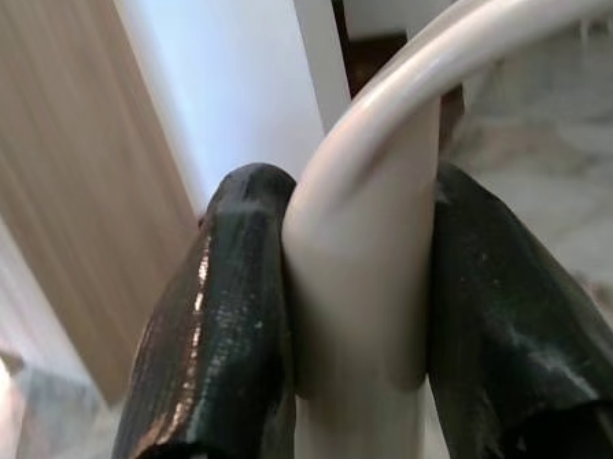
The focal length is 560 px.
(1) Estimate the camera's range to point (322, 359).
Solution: About 7.7 cm from the camera.
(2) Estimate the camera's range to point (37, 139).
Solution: About 102.5 cm from the camera.
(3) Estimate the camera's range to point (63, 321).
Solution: About 111.5 cm from the camera.
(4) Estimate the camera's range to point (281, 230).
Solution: About 7.2 cm from the camera.
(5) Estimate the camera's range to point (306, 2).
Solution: About 98.8 cm from the camera.
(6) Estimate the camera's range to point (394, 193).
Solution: About 6.4 cm from the camera.
